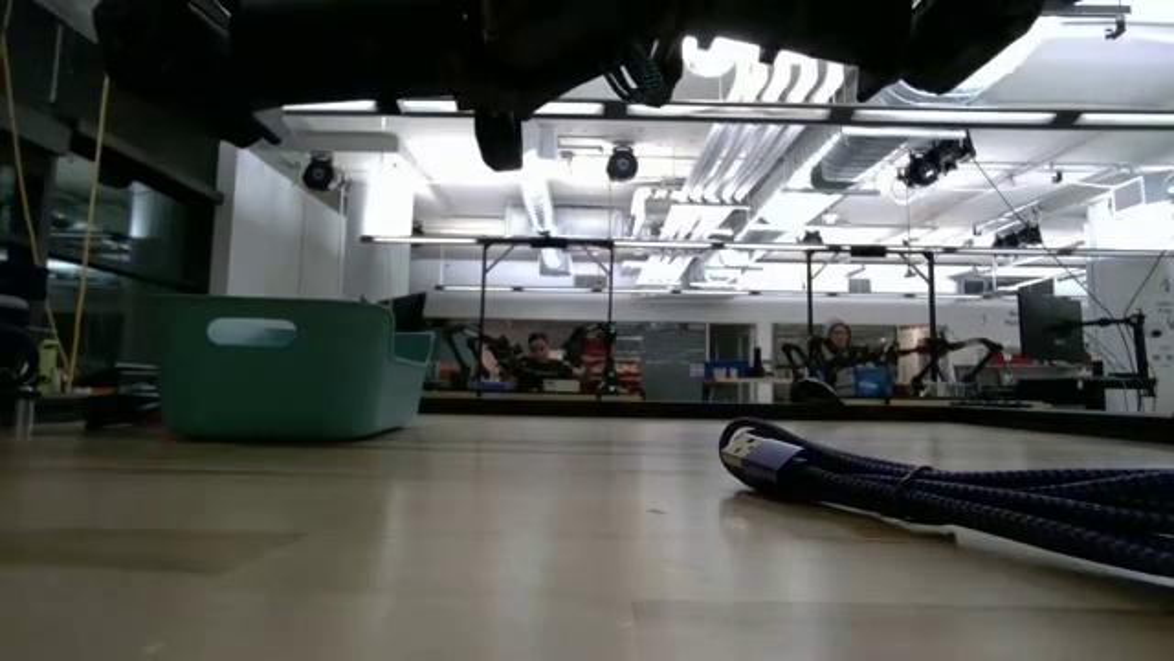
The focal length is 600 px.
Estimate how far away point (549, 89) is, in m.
0.34
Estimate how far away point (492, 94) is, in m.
0.34
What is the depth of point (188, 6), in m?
0.30
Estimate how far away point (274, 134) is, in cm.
32.5
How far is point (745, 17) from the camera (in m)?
0.34
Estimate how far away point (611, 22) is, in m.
0.33
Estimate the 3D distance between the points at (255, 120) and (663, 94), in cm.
25.3
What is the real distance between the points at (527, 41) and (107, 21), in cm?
21.3
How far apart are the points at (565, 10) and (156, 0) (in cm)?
20.5
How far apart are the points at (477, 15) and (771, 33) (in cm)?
18.1
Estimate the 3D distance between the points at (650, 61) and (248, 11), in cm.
24.8
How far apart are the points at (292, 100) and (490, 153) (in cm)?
11.5
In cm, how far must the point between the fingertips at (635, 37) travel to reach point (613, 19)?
1.7
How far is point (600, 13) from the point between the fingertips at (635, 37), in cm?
2.4
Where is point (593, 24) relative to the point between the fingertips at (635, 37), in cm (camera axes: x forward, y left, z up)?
-1.5, 2.4, -0.1
